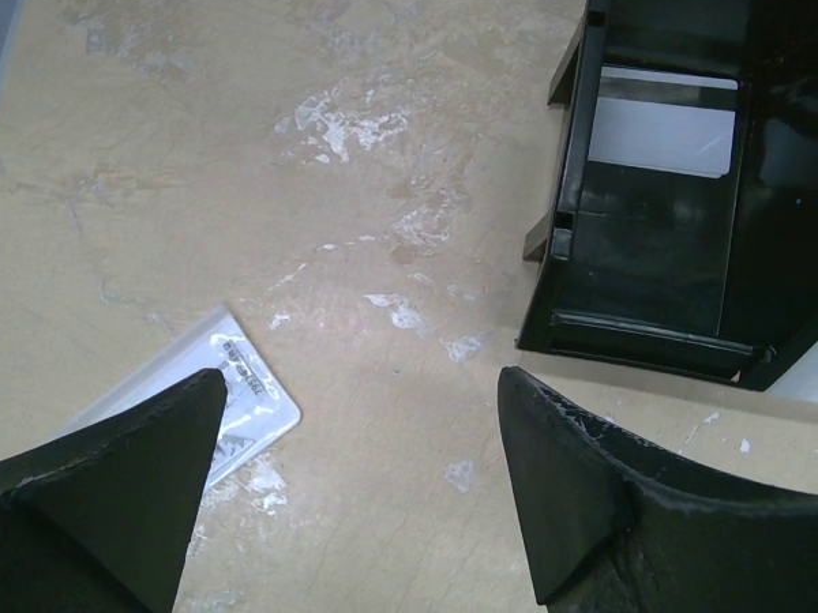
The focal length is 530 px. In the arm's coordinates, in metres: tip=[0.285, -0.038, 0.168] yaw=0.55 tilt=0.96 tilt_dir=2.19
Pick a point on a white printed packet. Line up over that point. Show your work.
White printed packet: at (254, 412)
Spot straight below the gripper: (399, 367)
Offset right in the picture ≈ -0.083 m
Offset up in the picture ≈ -0.025 m
Picture right, in the arm's axes = (cos(yaw), sin(yaw)) = (cos(0.55), sin(0.55)) = (0.853, 0.523)
Picture up, in the arm's axes = (-sin(yaw), cos(yaw)) = (-0.523, 0.853)
Move = offset right × picture right + offset up × picture up = -0.083 × (0.853, 0.523) + (-0.025) × (-0.523, 0.853) = (-0.058, -0.065) m
Goal = tip + move = (0.285, -0.038) + (-0.058, -0.065) = (0.227, -0.103) m
Distance to move = √((-0.058)² + (-0.065)²) = 0.087 m
Lined up before moving (within 0.02 m)? 0.087 ≥ 0.02, so no
